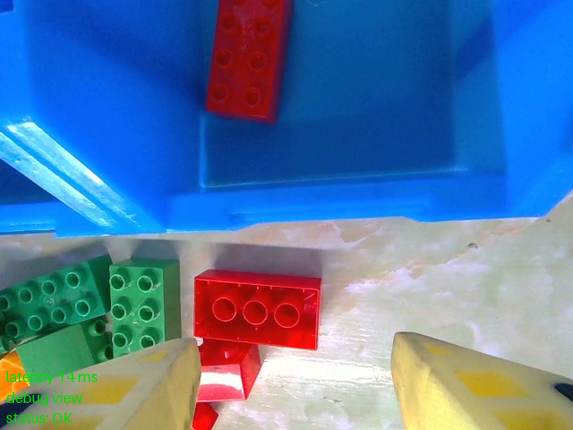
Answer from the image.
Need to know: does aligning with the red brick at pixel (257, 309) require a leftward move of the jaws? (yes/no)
Yes.
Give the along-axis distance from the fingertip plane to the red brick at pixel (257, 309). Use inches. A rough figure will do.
3 inches.
